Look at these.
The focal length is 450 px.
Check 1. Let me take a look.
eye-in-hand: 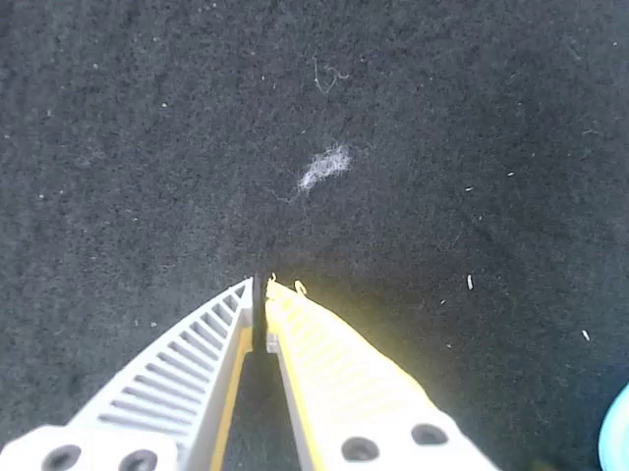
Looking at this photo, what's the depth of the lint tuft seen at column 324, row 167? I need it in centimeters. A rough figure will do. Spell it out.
fourteen centimetres
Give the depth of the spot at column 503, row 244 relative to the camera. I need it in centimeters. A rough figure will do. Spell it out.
fourteen centimetres
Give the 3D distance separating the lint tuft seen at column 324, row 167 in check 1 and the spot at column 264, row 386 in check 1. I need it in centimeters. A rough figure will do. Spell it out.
seven centimetres
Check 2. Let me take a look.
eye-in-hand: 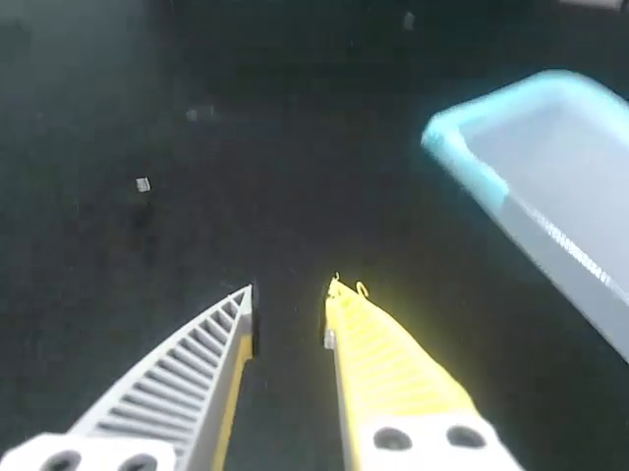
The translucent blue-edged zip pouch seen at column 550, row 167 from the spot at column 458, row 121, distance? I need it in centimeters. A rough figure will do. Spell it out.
six centimetres
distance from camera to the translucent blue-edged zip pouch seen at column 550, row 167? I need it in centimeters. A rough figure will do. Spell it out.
twenty-eight centimetres
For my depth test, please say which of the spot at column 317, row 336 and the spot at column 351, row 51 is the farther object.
the spot at column 351, row 51
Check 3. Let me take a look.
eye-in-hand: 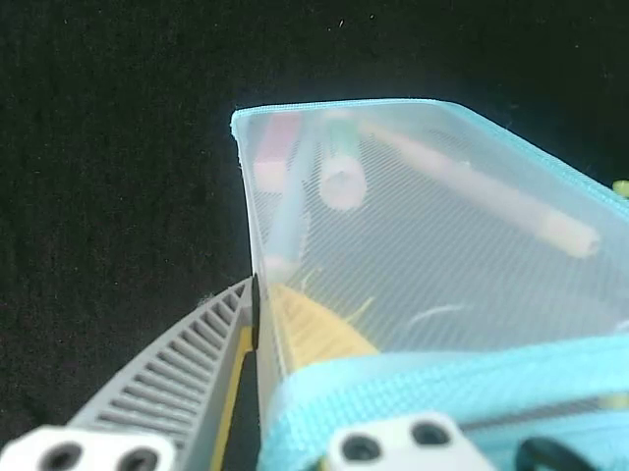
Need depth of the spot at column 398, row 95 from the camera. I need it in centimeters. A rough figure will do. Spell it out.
twenty-four centimetres
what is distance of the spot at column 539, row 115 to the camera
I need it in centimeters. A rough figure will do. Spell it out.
twenty-four centimetres
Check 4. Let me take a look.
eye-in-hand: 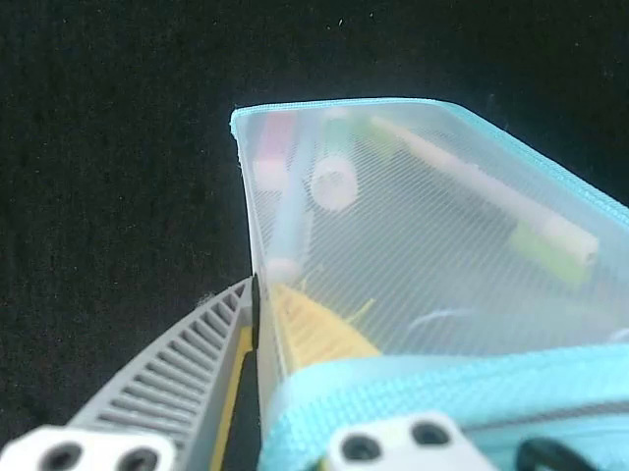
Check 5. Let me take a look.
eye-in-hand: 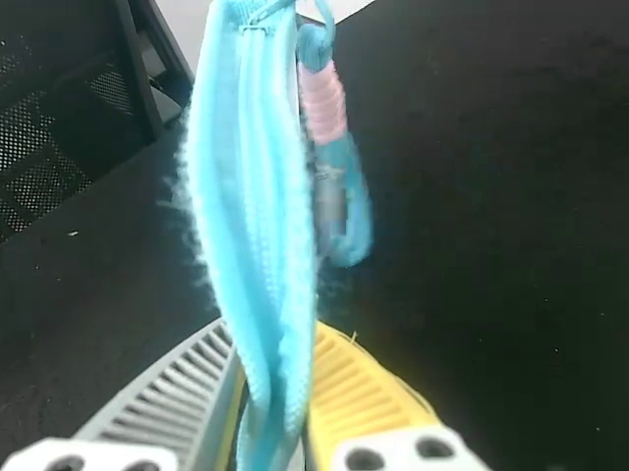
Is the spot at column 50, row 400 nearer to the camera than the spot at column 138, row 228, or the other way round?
the spot at column 50, row 400
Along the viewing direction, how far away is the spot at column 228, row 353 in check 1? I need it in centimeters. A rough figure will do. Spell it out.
ten centimetres
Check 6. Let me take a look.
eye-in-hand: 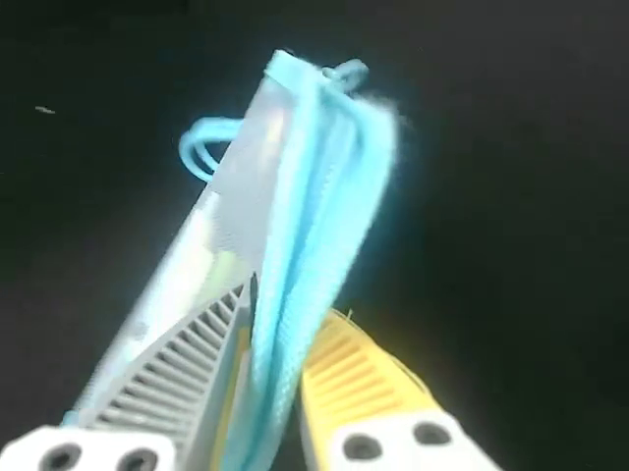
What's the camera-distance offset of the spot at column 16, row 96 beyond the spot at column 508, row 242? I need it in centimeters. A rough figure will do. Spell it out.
five centimetres
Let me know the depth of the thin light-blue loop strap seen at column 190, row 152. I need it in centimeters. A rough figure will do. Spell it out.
twenty-nine centimetres
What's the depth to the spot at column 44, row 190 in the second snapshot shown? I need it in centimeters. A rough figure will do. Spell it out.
twenty-eight centimetres
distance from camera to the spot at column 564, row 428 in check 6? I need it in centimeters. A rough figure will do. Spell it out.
twenty-three centimetres
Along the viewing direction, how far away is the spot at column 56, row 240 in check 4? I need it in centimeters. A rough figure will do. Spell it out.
twenty-three centimetres
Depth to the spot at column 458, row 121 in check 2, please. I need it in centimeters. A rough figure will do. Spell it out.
twenty-eight centimetres
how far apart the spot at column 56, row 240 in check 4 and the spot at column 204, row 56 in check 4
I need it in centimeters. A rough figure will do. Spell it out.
twelve centimetres
